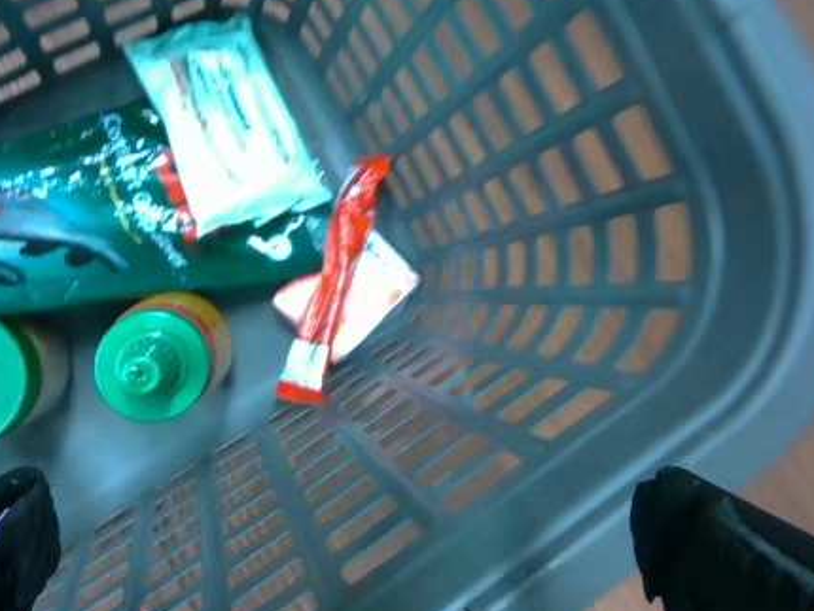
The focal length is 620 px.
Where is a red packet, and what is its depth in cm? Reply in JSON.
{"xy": [300, 388], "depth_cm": 33.5}
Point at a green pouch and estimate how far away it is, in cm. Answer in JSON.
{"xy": [38, 224], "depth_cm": 31.9}
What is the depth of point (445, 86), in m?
0.281
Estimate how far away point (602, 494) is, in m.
0.166
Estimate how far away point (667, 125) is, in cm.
19.1
